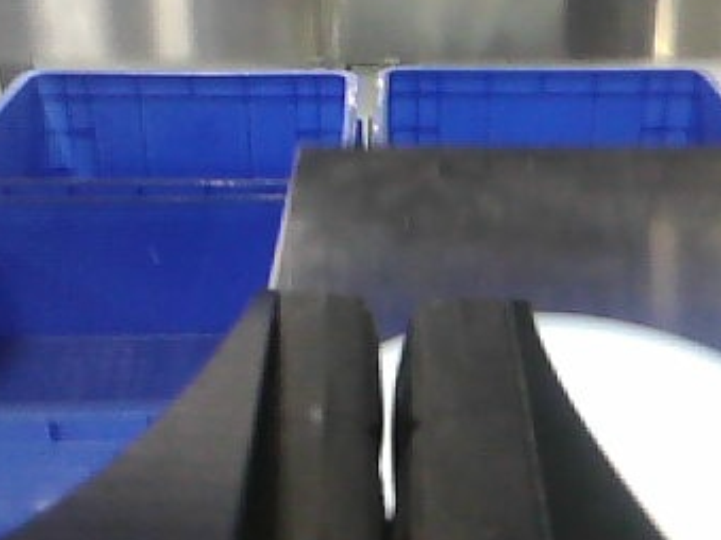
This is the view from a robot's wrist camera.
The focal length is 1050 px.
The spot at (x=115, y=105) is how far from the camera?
about 1312 millimeters
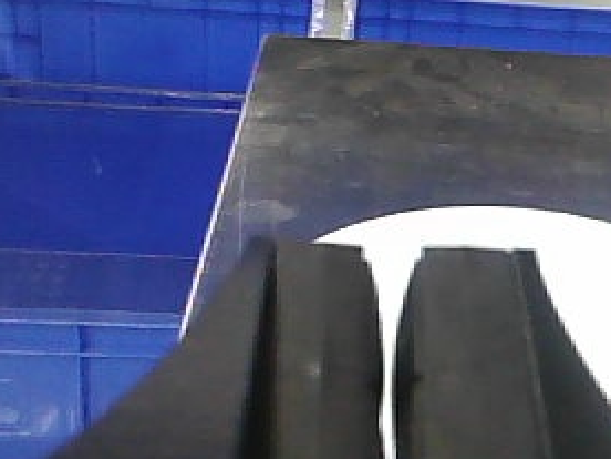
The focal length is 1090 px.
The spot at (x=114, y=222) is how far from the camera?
about 1090 millimeters
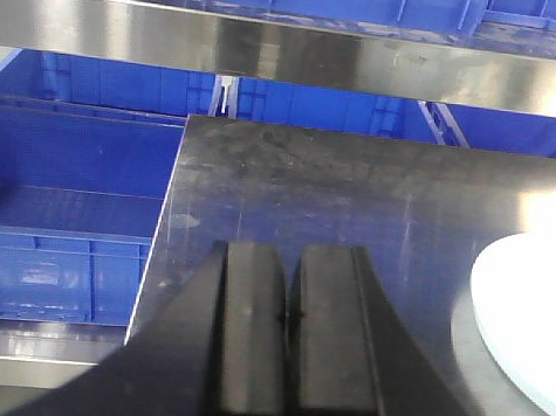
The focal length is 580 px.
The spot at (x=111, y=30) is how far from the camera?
about 520 millimeters
